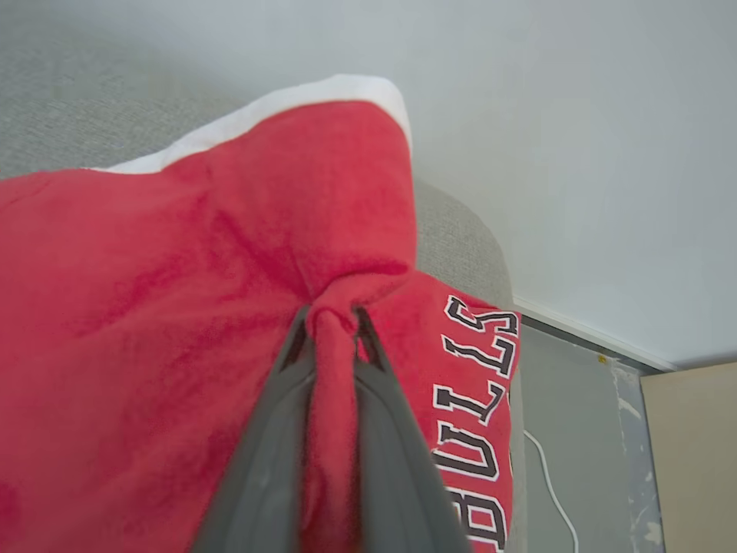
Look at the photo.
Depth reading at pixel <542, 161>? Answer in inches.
I'd say 16.7 in.
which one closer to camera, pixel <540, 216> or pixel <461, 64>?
Pixel <461, 64> is closer to the camera.
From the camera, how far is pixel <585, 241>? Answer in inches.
Looks like 20.1 in.
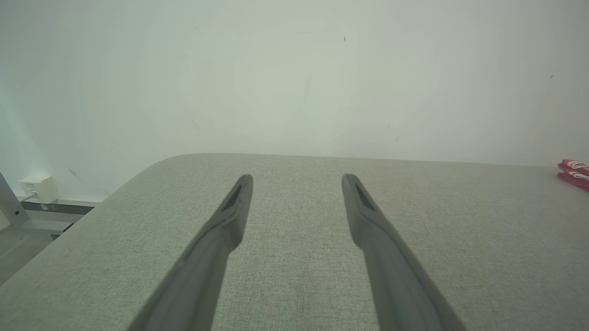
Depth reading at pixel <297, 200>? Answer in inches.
I'd say 13.0 in.
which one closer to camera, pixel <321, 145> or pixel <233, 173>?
Pixel <233, 173> is closer to the camera.
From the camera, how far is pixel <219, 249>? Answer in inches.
Looks like 3.0 in.
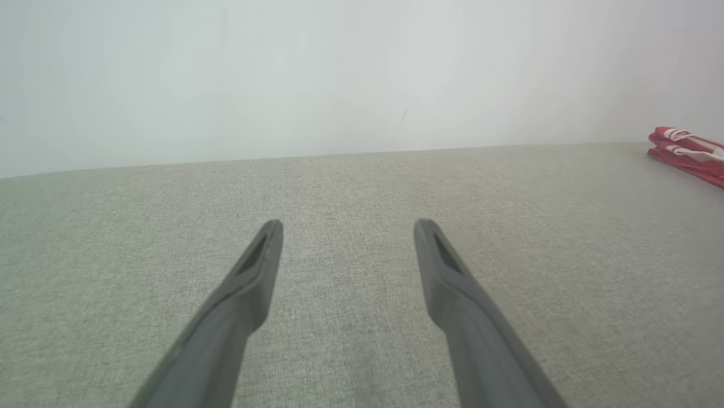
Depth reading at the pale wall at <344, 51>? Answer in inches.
I'd say 19.7 in.
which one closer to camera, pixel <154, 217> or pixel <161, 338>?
Pixel <161, 338> is closer to the camera.
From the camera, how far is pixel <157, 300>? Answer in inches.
Looks like 7.0 in.
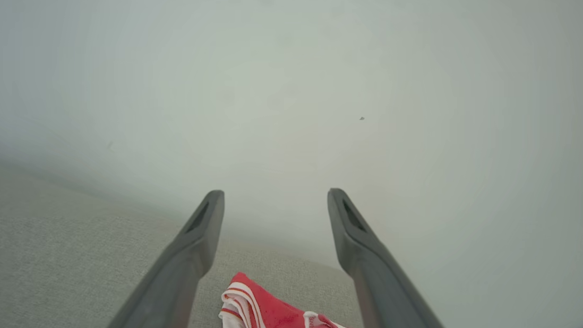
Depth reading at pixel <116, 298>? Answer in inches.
I'd say 9.2 in.
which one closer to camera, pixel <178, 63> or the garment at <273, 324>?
The garment at <273, 324> is closer to the camera.
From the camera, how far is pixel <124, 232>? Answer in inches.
Looks like 12.3 in.
